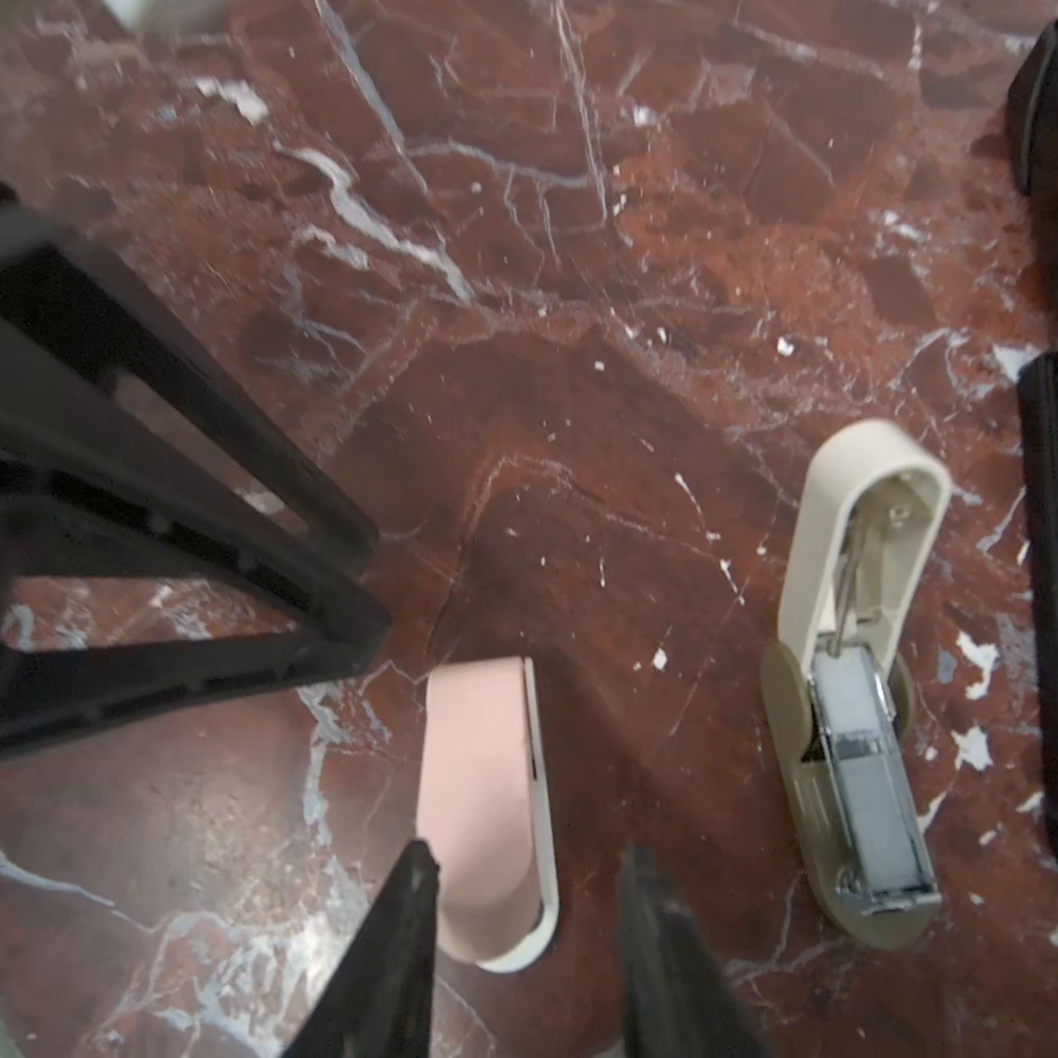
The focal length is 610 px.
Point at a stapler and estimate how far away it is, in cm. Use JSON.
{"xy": [839, 687], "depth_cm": 15.1}
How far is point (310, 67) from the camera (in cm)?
29.3
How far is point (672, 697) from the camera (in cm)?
17.2
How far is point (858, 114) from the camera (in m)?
0.256
